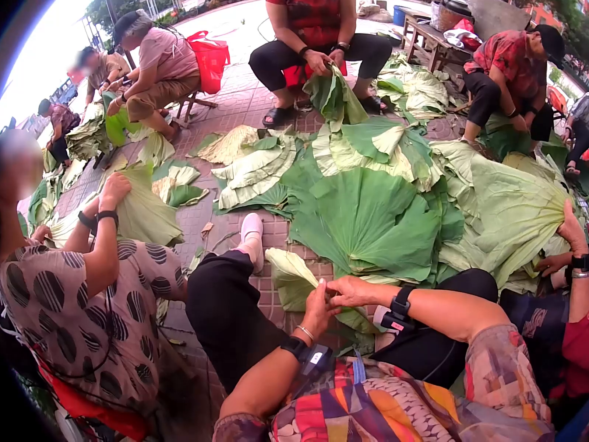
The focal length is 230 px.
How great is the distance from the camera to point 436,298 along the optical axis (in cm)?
30.4

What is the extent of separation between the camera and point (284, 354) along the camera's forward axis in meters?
0.352

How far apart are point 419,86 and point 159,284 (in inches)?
69.70

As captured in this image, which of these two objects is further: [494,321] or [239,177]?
[239,177]

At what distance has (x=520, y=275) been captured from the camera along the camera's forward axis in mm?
551

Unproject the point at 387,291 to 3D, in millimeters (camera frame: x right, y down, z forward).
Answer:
(170, 133, 382)

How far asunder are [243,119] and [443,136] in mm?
1134

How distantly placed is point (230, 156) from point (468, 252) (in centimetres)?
110.0

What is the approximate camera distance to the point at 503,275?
34.9cm

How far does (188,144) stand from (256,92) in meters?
0.581

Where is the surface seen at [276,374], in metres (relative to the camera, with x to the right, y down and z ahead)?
(-0.038, 0.251, 0.310)

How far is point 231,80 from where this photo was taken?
1.457m

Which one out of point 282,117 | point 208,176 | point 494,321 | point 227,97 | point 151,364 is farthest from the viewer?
point 227,97

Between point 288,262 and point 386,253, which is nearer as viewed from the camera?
point 288,262

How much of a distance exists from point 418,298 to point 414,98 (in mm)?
1244

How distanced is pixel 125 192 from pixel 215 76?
973 mm

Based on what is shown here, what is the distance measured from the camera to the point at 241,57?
1645mm

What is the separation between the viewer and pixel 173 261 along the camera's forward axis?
0.554 metres

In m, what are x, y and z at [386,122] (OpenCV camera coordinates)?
(0.388, -0.427, 0.849)

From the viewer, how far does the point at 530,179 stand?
0.288m

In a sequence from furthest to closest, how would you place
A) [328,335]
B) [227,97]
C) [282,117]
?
1. [227,97]
2. [282,117]
3. [328,335]

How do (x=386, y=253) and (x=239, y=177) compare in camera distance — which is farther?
(x=239, y=177)

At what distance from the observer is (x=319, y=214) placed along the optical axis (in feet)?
2.657
